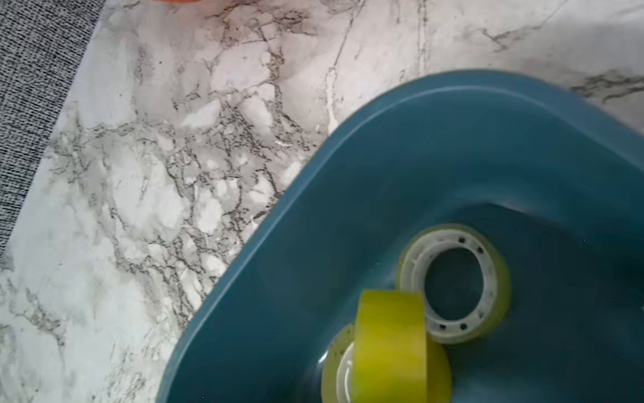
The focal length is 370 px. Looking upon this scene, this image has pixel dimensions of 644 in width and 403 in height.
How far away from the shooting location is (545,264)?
11.7 centimetres

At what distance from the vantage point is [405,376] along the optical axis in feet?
0.262

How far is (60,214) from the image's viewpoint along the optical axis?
0.378 metres

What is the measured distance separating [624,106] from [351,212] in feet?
0.339

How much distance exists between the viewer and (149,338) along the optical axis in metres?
0.256

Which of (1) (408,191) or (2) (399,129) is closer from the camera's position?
(2) (399,129)

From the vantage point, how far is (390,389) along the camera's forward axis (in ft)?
0.262

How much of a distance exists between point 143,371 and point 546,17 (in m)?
0.285

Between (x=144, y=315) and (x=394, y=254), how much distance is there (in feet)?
0.622

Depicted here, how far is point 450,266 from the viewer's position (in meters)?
0.135

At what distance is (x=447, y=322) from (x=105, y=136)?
0.337m

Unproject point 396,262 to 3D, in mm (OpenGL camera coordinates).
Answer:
(31, -24, -151)

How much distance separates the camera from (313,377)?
0.164m

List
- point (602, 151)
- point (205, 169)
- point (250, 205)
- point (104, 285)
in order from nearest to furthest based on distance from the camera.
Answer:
point (602, 151)
point (250, 205)
point (205, 169)
point (104, 285)

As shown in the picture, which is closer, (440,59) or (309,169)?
(309,169)

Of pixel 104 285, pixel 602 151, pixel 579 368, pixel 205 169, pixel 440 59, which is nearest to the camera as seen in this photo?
pixel 602 151

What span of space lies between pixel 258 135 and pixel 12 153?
372mm

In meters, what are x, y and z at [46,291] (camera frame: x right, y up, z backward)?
(-0.226, -0.072, -0.357)

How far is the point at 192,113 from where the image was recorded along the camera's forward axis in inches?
11.31

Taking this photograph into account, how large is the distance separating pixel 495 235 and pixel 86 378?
0.968ft

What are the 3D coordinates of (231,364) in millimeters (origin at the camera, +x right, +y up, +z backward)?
(-31, -54, -137)

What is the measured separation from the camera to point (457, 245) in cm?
13.2

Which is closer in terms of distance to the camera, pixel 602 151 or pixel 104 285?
pixel 602 151
